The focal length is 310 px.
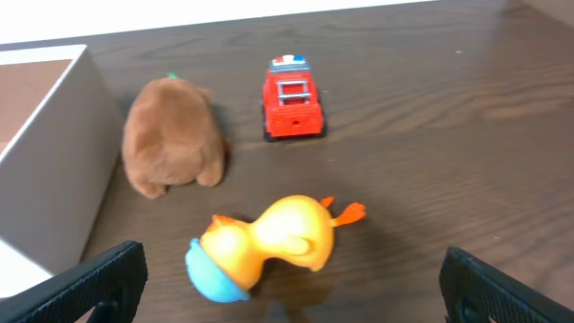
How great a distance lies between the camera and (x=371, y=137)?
1.081ft

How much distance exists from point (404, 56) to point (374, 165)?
228 mm

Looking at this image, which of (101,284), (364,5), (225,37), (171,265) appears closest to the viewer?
(101,284)

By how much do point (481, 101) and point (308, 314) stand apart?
320mm

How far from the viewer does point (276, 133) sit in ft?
0.991

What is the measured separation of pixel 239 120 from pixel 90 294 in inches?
11.61

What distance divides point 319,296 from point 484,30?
510 millimetres

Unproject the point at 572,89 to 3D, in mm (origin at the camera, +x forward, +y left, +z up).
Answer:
(375, -353, 89)

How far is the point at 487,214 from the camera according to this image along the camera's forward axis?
0.850 feet

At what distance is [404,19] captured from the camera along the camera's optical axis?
0.533m

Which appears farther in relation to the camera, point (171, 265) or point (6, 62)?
point (6, 62)

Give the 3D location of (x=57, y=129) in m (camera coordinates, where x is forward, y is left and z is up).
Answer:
(0.232, 0.173, 0.024)

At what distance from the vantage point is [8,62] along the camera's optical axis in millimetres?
282

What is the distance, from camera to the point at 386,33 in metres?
0.495

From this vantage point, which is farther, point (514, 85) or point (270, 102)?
point (514, 85)

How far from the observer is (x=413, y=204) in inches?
10.59

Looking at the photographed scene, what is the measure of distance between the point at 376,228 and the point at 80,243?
239 millimetres

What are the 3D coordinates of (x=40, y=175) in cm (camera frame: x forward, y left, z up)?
(21.0, 16.9, -1.0)

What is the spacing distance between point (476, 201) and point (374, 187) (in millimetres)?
88

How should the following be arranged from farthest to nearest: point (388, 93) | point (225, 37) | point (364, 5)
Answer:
point (364, 5), point (225, 37), point (388, 93)

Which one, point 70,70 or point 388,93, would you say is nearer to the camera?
point 70,70

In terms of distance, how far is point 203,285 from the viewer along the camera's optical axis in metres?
0.194

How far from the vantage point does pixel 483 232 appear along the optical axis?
248 millimetres
